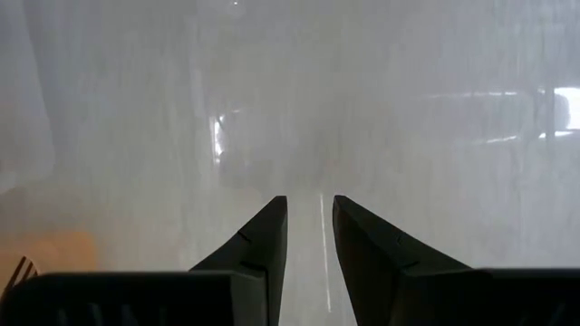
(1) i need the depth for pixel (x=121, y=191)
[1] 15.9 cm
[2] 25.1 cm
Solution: [2]
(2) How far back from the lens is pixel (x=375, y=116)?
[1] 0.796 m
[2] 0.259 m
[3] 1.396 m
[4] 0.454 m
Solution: [2]
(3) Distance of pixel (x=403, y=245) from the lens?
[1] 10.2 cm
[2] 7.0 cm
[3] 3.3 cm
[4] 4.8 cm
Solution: [2]
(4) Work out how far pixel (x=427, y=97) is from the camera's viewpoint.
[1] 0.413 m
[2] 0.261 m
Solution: [2]
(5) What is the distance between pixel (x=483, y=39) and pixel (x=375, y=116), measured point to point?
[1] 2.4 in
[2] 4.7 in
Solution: [2]
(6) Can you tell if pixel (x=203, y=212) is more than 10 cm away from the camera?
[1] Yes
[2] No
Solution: [1]
